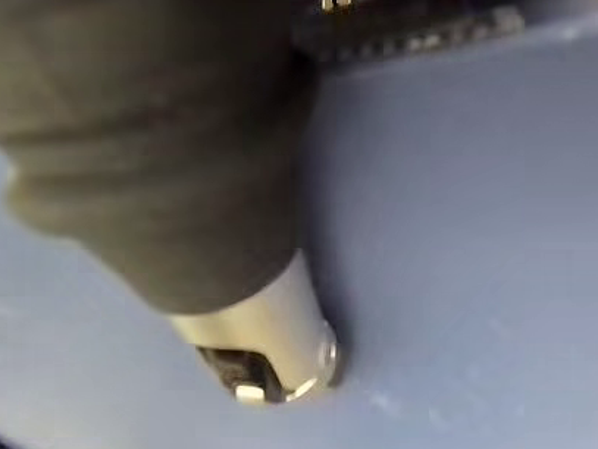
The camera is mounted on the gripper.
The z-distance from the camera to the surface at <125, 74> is 0.05 metres.
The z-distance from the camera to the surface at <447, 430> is 0.09 metres.
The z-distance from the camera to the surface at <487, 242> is 0.07 metres.
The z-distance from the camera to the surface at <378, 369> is 0.09 metres.
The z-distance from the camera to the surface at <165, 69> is 0.05 metres.
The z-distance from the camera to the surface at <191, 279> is 0.07 metres.
